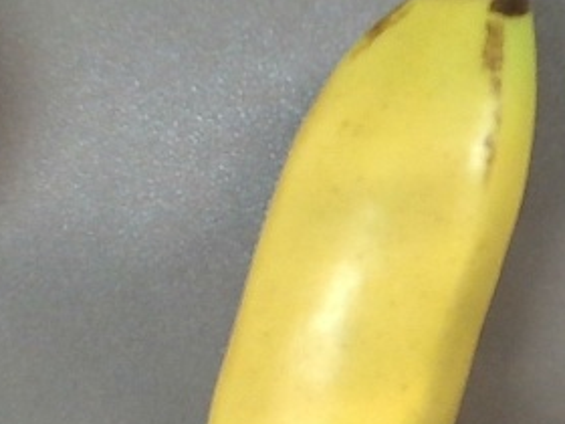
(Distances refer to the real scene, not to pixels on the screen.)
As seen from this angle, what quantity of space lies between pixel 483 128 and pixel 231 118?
0.212ft

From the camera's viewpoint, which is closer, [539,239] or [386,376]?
[386,376]

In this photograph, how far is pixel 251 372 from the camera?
0.395 ft

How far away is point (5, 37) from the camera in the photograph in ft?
0.568

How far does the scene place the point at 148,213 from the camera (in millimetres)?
169

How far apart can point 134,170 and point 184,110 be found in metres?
0.017

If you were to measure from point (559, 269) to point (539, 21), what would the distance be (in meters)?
0.047

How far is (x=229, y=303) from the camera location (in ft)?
0.545

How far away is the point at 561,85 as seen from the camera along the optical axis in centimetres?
14.2

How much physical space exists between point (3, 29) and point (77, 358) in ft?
0.239

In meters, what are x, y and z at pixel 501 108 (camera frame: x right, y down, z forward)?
(0.031, -0.015, 0.110)

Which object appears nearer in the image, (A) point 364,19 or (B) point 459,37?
(B) point 459,37

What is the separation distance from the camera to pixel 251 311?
0.123 metres

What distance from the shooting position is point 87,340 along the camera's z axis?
0.581 ft

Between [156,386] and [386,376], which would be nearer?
[386,376]

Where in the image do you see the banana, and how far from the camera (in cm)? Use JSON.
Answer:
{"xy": [352, 378], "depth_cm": 11.3}

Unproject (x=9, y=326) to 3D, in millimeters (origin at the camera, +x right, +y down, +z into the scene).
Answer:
(-62, 26, 182)

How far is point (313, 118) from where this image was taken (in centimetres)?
12.3
